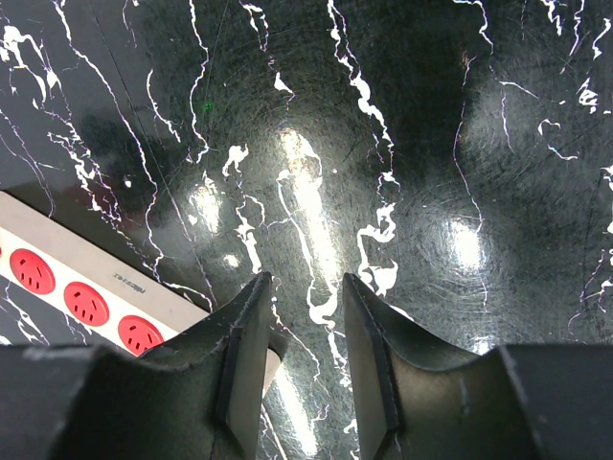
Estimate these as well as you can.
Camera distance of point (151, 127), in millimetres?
219 millimetres
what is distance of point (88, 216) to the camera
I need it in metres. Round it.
0.26 metres
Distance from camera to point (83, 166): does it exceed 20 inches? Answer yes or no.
No
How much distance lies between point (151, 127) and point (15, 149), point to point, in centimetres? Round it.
12 centimetres
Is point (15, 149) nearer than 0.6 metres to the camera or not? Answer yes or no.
Yes
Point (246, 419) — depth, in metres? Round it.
0.09 metres
